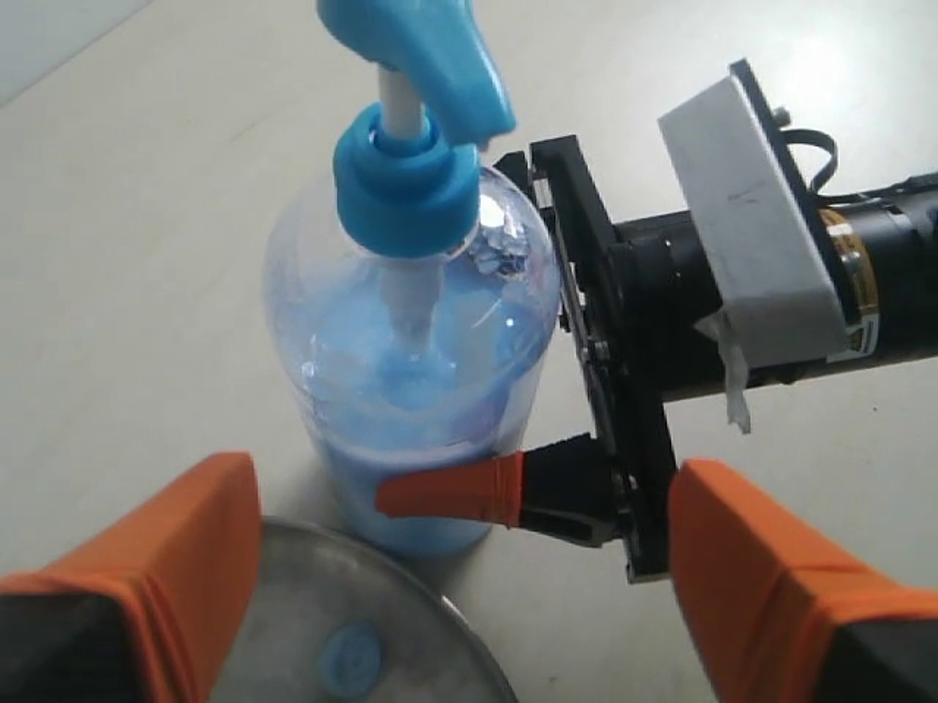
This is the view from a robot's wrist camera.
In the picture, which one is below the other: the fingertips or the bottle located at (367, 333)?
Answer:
The fingertips
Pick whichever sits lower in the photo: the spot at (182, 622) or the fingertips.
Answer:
The spot at (182, 622)
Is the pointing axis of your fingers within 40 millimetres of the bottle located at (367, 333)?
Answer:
Yes
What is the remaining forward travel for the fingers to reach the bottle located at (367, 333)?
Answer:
2.0 inches
